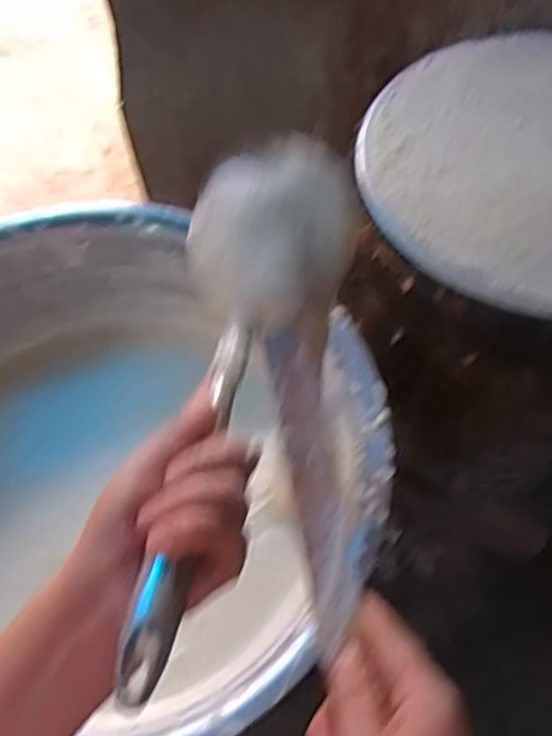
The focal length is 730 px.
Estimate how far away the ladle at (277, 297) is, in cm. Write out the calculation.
Edges: (241, 151), (147, 700)
True size ≈ 30.5 cm
Size in the image = sqrt((241 - 147)^2 + (700 - 151)^2) = 557 px
Depth = focal length * true size / size in the image = 730 * 30.5 / 557 = 40.0 cm
